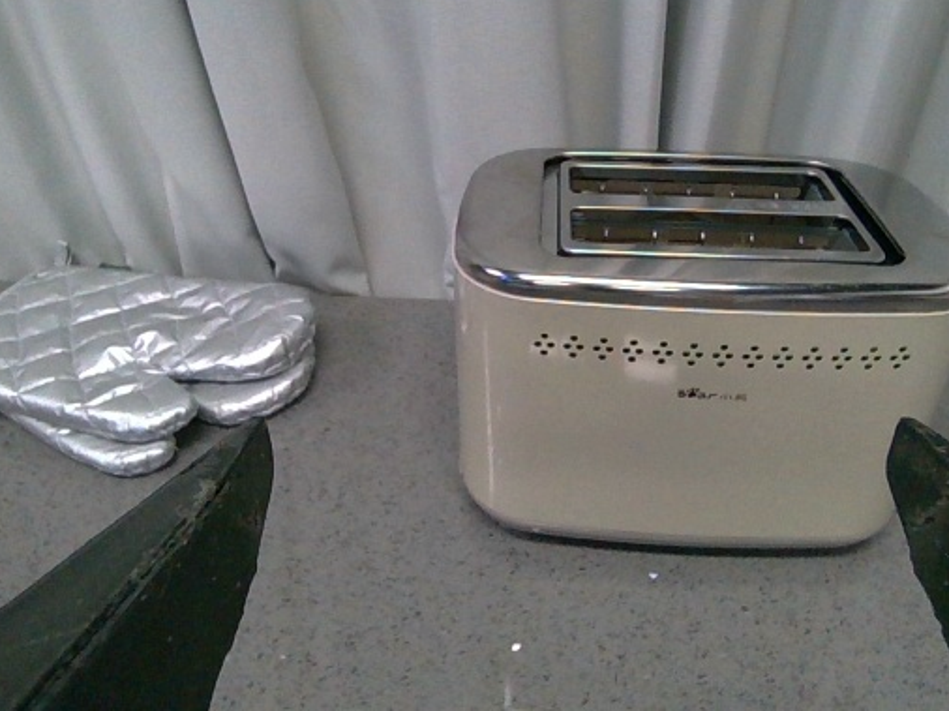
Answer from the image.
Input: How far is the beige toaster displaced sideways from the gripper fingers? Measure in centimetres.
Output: right 7.9 centimetres
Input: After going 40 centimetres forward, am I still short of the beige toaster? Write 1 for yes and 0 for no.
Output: 0
